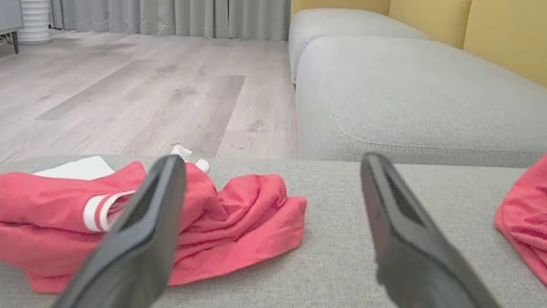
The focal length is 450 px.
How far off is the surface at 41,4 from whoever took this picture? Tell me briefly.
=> Approximately 3.00 m.
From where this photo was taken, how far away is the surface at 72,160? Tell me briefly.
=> I'd say 0.51 m.
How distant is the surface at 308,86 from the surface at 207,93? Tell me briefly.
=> Around 1.03 m.
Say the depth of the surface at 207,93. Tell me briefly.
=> Depth: 2.14 m.
